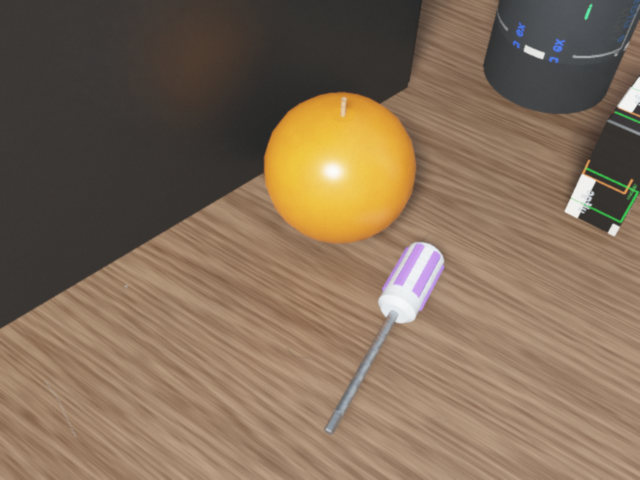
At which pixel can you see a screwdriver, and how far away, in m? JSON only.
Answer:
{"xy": [396, 308], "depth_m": 0.334}

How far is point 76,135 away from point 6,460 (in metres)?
0.147

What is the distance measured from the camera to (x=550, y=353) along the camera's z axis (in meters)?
0.338

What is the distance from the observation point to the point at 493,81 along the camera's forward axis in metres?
0.466

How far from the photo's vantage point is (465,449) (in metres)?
0.306

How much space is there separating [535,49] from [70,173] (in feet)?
0.947

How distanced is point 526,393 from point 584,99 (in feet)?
0.723

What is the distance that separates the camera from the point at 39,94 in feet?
0.901

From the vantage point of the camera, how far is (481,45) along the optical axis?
50.0 cm

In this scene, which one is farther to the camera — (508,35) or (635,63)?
(635,63)

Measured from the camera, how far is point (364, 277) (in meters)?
0.365

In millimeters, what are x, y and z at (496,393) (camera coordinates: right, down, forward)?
(85, 74, 324)

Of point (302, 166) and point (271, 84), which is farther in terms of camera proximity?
point (271, 84)

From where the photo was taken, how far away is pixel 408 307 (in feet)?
1.091

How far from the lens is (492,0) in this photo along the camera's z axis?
53.9 centimetres

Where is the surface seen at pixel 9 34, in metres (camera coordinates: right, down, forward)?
(-0.115, -0.076, 0.251)

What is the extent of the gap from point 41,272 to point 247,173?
129 millimetres

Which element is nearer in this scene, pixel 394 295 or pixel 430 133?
pixel 394 295
